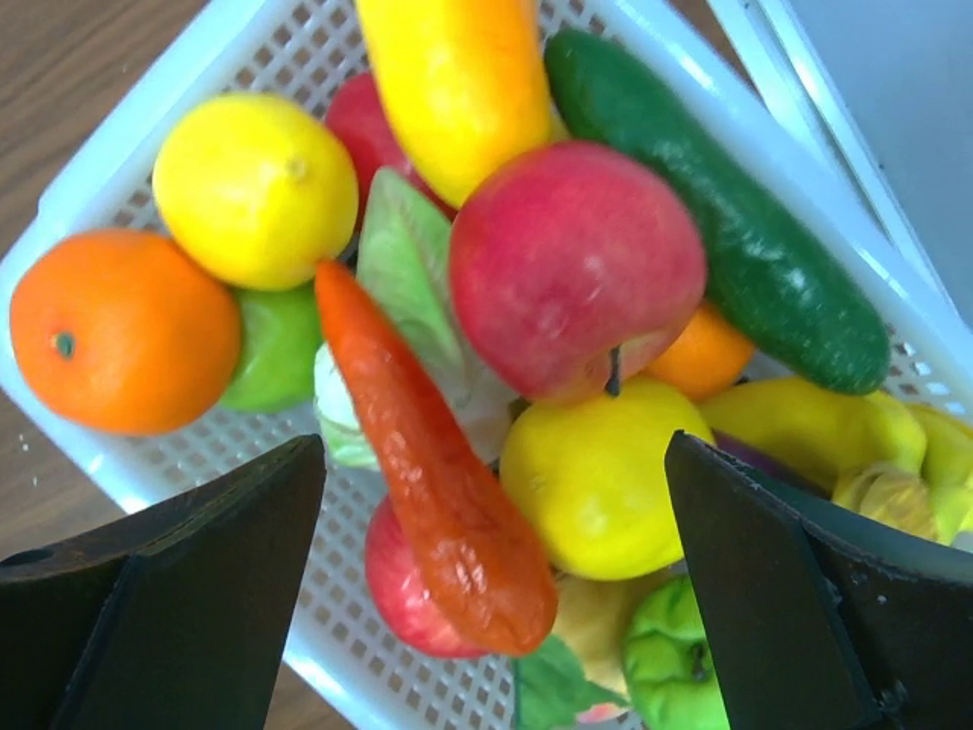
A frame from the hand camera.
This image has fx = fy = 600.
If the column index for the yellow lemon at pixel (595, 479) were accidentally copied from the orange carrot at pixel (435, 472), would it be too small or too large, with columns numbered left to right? too small
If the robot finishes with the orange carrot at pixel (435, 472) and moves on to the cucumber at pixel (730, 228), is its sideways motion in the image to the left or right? right
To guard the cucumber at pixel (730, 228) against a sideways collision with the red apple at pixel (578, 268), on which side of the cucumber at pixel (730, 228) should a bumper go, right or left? left
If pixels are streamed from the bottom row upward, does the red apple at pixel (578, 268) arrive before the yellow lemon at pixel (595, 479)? no
